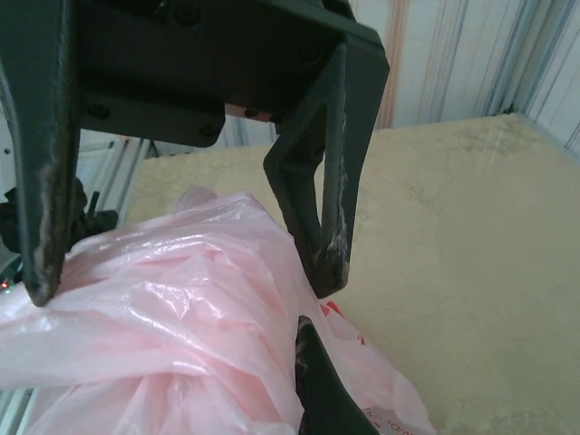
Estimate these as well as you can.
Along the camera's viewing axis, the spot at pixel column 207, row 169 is 619 mm out.
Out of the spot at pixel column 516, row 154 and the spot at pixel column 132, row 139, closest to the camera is the spot at pixel column 516, row 154.
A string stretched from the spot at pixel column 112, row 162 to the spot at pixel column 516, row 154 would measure 705 mm.
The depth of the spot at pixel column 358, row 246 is 468 mm.
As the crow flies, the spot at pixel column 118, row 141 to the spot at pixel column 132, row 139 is 28 mm.
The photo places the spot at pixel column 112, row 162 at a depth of 654 mm.
